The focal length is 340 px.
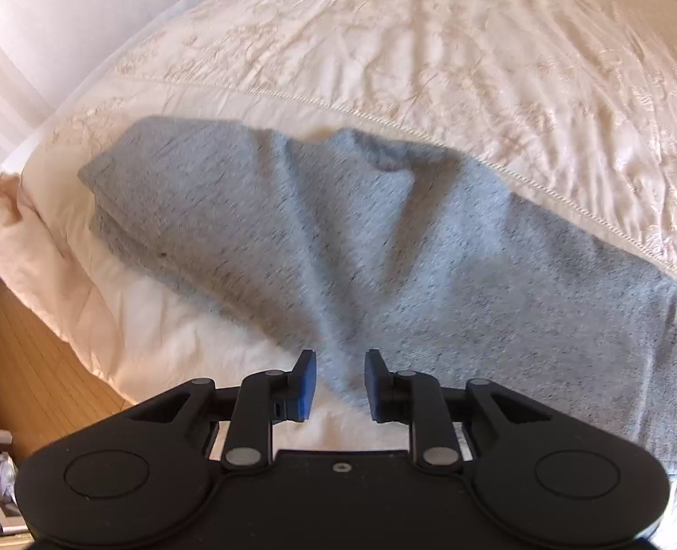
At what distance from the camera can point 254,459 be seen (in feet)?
0.193

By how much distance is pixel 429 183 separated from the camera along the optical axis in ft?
0.891

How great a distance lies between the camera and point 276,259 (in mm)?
255

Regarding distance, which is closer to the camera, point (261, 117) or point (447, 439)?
point (447, 439)

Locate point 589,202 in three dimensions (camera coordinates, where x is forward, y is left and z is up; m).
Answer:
(0.274, -0.266, 0.079)

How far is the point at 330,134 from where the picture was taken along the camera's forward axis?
32.9 cm

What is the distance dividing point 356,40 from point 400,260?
35.2 centimetres

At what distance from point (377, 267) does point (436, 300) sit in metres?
0.052

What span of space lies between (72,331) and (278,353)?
0.273 m

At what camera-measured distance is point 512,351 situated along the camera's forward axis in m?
0.232

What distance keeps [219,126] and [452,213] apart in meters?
0.267

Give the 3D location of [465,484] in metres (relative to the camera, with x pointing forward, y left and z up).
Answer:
(0.050, -0.024, -0.039)

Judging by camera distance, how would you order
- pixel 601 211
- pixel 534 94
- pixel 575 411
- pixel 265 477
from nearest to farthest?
1. pixel 265 477
2. pixel 575 411
3. pixel 601 211
4. pixel 534 94

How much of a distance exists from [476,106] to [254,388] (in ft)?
1.232

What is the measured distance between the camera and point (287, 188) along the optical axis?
280mm

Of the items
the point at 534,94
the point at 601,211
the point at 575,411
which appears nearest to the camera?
the point at 575,411

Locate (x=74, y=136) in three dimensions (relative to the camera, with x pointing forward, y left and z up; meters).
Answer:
(0.391, 0.444, 0.234)

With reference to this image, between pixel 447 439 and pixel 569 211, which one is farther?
pixel 569 211

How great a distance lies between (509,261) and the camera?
0.258 metres

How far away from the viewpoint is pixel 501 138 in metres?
0.309

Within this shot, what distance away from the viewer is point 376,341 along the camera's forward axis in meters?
0.237

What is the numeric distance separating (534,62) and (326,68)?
30.8 centimetres
